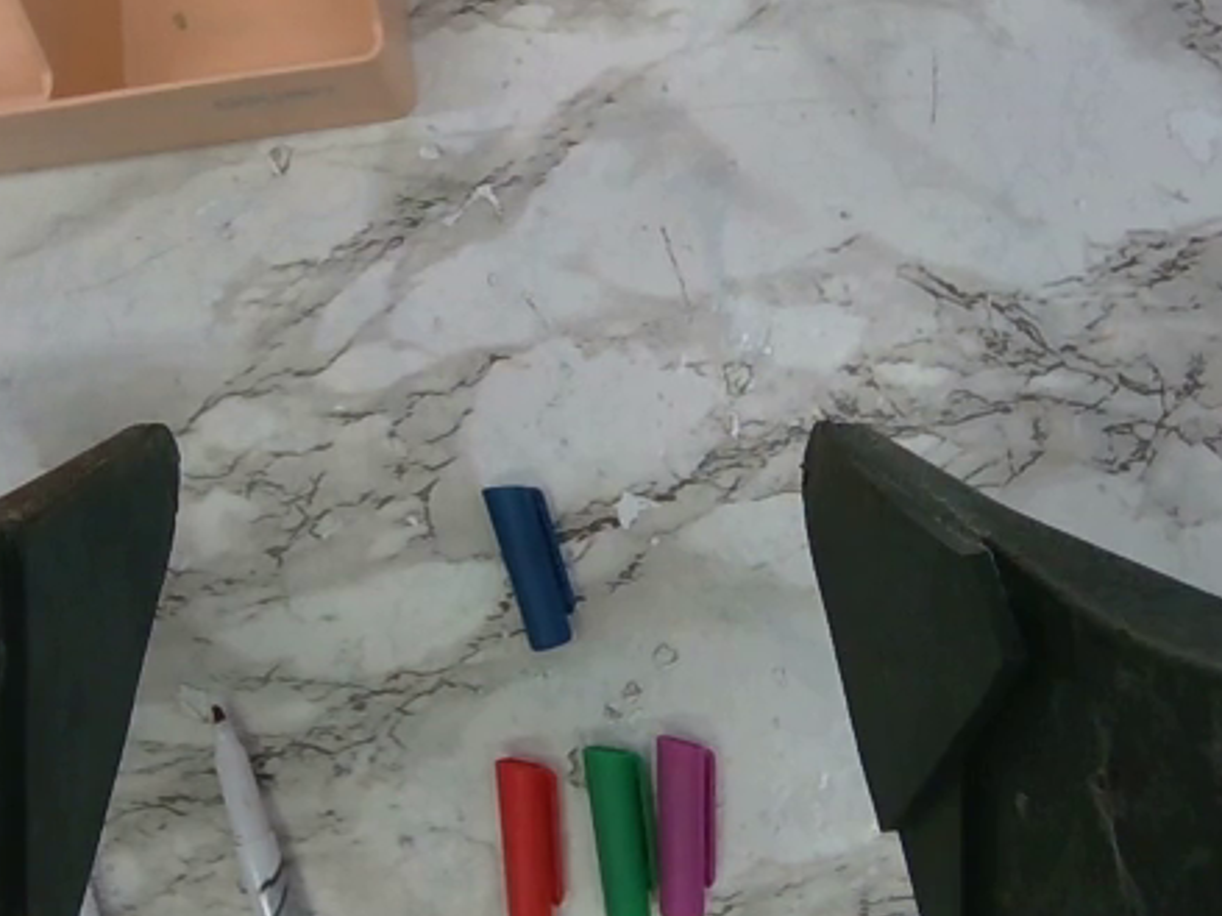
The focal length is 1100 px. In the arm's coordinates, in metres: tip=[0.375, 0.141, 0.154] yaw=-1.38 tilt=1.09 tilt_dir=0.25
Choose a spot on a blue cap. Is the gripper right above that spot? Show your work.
Blue cap: pixel (524, 527)
Where the gripper would land: (563, 487)
Error right in the image ≈ -0.009 m
Error up in the image ≈ -0.009 m
Image right, in the arm's axes = (cos(yaw), sin(yaw)) = (cos(-1.38), sin(-1.38)) = (0.190, -0.982)
Image up, in the arm's axes = (-sin(yaw), cos(yaw)) = (0.982, 0.190)
Move = error right × image right + error up × image up = -0.009 × (0.190, -0.982) + (-0.009) × (0.982, 0.190) = (-0.011, 0.007) m
Goal = tip + move = (0.375, 0.141) + (-0.011, 0.007) = (0.364, 0.148) m
Distance to move = √((-0.011)² + 0.007²) = 0.013 m
Lined up (within 0.02 m)? 0.013 < 0.02, so yes
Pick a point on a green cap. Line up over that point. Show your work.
Green cap: pixel (619, 778)
Where the gripper would land: (563, 487)
Error right in the image ≈ 0.013 m
Error up in the image ≈ -0.069 m
Image right, in the arm's axes = (cos(yaw), sin(yaw)) = (cos(-1.38), sin(-1.38)) = (0.190, -0.982)
Image up, in the arm's axes = (-sin(yaw), cos(yaw)) = (0.982, 0.190)
Move = error right × image right + error up × image up = 0.013 × (0.190, -0.982) + (-0.069) × (0.982, 0.190) = (-0.065, -0.026) m
Goal = tip + move = (0.375, 0.141) + (-0.065, -0.026) = (0.310, 0.115) m
Distance to move = √((-0.065)² + (-0.026)²) = 0.070 m
Lined up to begin with (within 0.02 m)? 0.070 ≥ 0.02, so no
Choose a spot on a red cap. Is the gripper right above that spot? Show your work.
Red cap: pixel (524, 780)
Where the gripper would land: (563, 487)
Error right in the image ≈ -0.011 m
Error up in the image ≈ -0.070 m
Image right, in the arm's axes = (cos(yaw), sin(yaw)) = (cos(-1.38), sin(-1.38)) = (0.190, -0.982)
Image up, in the arm's axes = (-sin(yaw), cos(yaw)) = (0.982, 0.190)
Move = error right × image right + error up × image up = -0.011 × (0.190, -0.982) + (-0.070) × (0.982, 0.190) = (-0.071, -0.002) m
Goal = tip + move = (0.375, 0.141) + (-0.071, -0.002) = (0.304, 0.139) m
Distance to move = √((-0.071)² + (-0.002)²) = 0.071 m
Lined up (within 0.02 m)? 0.071 ≥ 0.02, so no
